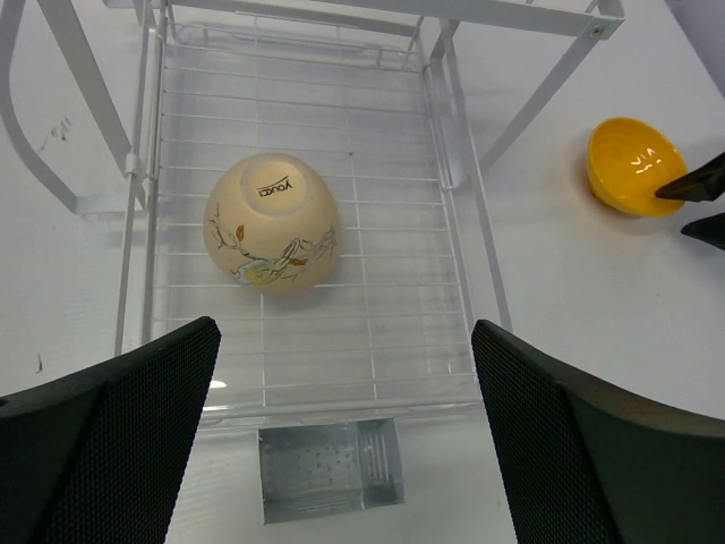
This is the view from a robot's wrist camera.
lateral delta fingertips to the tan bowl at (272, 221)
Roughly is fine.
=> 2 in to the left
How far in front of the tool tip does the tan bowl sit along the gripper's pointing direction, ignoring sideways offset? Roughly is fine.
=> ~6 in
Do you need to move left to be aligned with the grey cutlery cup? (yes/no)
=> yes
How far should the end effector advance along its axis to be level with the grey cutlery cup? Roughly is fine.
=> ~1 in
